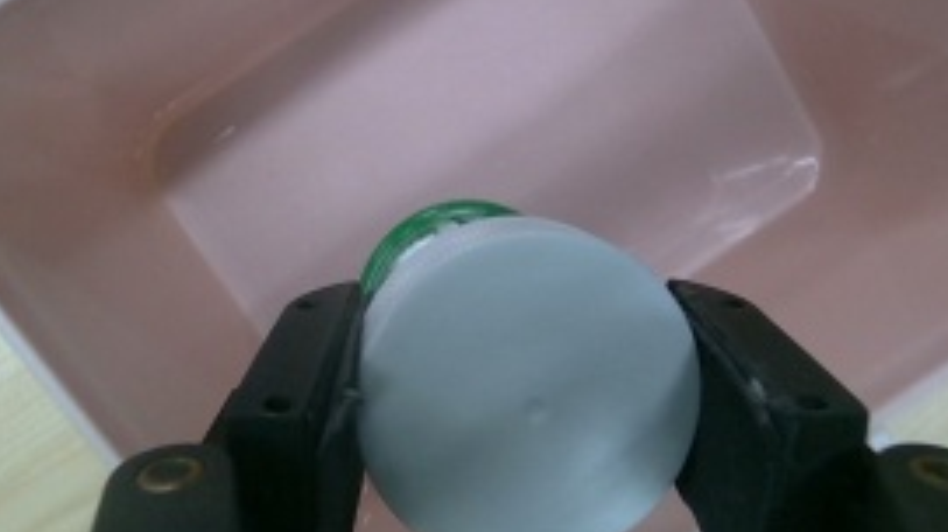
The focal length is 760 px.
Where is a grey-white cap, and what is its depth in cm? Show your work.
Position in the image: (522, 383)
Endpoints: (357, 379), (696, 393)
Apparent size = √((696 - 357)² + (393 - 379)²) = 339 px
Real size ≈ 4.0 cm
Depth = focal length × real size / apparent size = 760 × 4.0 / 339 = 9.0 cm
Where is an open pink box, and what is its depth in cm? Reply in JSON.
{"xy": [50, 99], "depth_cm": 17.6}
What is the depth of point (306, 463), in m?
0.074
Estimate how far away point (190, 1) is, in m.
0.182
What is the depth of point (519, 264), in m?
0.087
